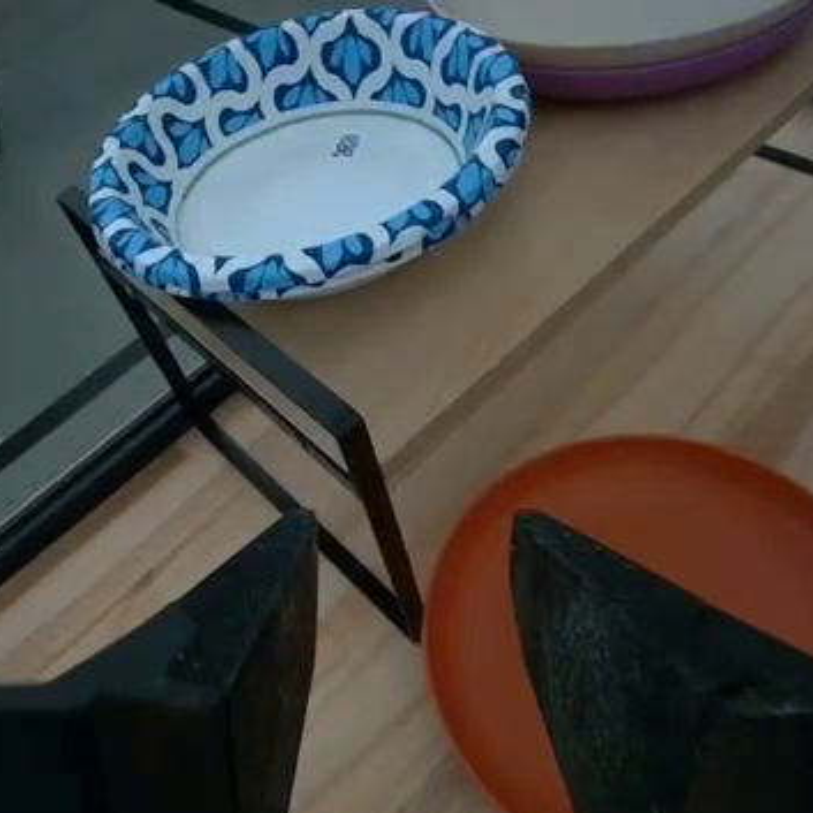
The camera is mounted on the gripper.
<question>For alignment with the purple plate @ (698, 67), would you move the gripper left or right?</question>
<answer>Right.</answer>
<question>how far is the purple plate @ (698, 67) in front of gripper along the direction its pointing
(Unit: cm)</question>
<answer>Around 25.0 cm.</answer>
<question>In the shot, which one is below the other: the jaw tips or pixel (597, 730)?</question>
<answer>Pixel (597, 730).</answer>
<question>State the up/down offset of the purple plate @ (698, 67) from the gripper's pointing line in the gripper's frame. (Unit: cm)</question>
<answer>Up by 8.9 cm.</answer>
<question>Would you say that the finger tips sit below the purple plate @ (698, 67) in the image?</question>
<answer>Yes.</answer>
